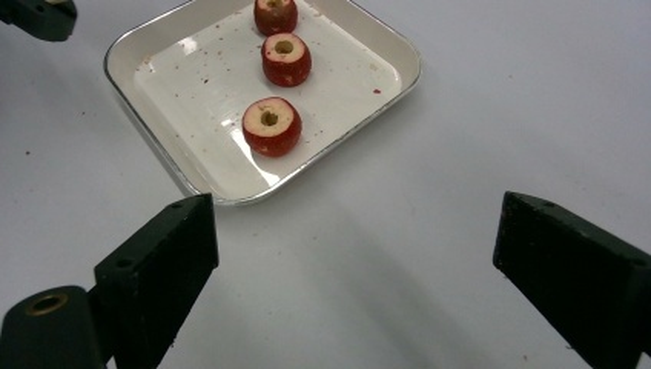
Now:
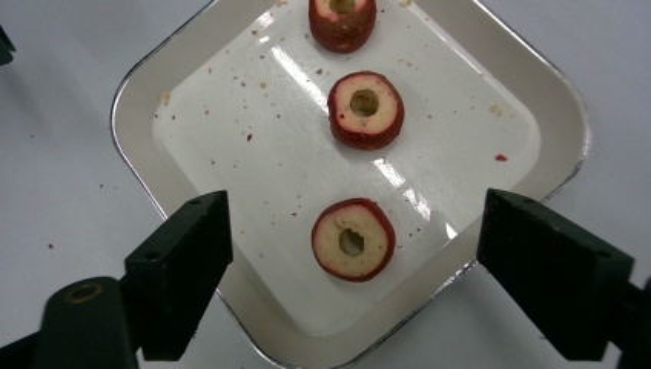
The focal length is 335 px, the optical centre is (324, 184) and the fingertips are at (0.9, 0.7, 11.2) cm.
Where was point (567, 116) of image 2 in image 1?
[410, 60]
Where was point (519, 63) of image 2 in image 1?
[382, 37]
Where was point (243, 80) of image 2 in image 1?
[206, 51]
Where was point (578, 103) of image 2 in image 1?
[413, 51]
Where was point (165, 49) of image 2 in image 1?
[154, 23]
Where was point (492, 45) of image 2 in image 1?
[367, 29]
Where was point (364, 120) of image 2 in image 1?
[283, 55]
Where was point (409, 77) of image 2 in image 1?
[318, 50]
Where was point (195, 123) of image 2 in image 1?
[167, 74]
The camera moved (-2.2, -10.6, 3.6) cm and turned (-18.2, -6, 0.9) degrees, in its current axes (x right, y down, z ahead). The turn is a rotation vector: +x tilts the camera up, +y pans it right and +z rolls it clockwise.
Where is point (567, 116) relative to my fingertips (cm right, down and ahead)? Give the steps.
Same point in image 1: (410, 60)
Lens distortion: small
With the camera's turn undone = (410, 60) rotated by (18.2, 6, -0.9) degrees = (468, -93)
Disparity in y = -93 - 116 = -209 px
Pixels from centre = -93 - 184 = -277 px
Depth = (focal length * move down - pixels from centre * move ahead) / disparity = (335 * (-10.6) - (-277) * 3.6) / (-209) = (-3551 - (-997.2)) / (-209) = -2553.8 / (-209) = 12.2 cm
Right of the camera = (x - centre x) * depth / focal length = (567 - 324) * 12.2 / 335 = 8.8 cm
Down from the camera = (y - centre y) * depth / focal length = (116 - 184) * 12.2 / 335 = -2.5 cm
Offset = (right, down, depth) - fingertips = (8.8, -2.5, 12.2) - (0.9, 0.7, 11.2) = (7.9, -3.2, 1.0) cm
Between the fingers? no
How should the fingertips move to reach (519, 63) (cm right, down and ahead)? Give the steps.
Same point in image 1: (382, 37)
Lens distortion: small
With the camera's turn undone = (382, 37) rotated by (18.2, 6, -0.9) degrees = (434, -125)
Disparity in y = -125 - 63 = -188 px
Pixels from centre = -125 - 184 = -309 px
Depth = (focal length * move down - pixels from centre * move ahead) / disparity = (335 * (-10.6) - (-309) * 3.6) / (-188) = (-3551 - (-1112.4)) / (-188) = -2438.6 / (-188) = 13.0 cm
Right of the camera = (x - centre x) * depth / focal length = (519 - 324) * 13.0 / 335 = 7.6 cm
Down from the camera = (y - centre y) * depth / focal length = (63 - 184) * 13.0 / 335 = -4.7 cm
Offset = (right, down, depth) - fingertips = (7.6, -4.7, 13.0) - (0.9, 0.7, 11.2) = (6.7, -5.4, 1.8) cm
Between the fingers? no
